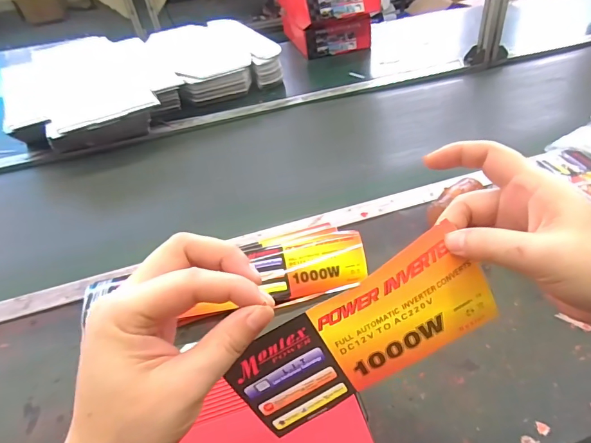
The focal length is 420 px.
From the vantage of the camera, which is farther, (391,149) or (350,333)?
(391,149)

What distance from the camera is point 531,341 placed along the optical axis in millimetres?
474

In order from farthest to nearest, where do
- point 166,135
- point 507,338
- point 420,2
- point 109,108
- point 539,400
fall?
point 420,2, point 166,135, point 109,108, point 507,338, point 539,400

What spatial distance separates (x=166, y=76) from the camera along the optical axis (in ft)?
3.20

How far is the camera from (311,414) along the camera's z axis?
266 mm

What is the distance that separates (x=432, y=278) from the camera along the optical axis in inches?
9.63

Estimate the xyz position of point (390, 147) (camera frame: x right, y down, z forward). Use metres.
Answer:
(0.226, -0.174, 0.988)

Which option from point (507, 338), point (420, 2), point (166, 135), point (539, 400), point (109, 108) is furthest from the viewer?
point (420, 2)

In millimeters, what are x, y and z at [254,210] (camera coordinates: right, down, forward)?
(-93, -23, 1015)

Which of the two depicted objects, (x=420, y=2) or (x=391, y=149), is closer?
(x=391, y=149)

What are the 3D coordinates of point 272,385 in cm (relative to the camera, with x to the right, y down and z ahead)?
(-1.3, 10.1, 25.2)

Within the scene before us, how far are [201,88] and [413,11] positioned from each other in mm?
1752

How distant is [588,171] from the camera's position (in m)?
0.64

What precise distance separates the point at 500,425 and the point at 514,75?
0.90 metres

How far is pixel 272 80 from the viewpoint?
1043 mm

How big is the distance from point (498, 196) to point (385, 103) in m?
0.79

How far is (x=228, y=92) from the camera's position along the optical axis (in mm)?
1002

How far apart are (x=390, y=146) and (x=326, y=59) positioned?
1.167 ft

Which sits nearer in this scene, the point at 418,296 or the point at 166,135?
the point at 418,296

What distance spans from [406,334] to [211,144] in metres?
0.80

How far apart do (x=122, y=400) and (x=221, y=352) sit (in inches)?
1.88

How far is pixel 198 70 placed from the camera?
990 millimetres

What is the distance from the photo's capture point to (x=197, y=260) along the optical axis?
233 mm
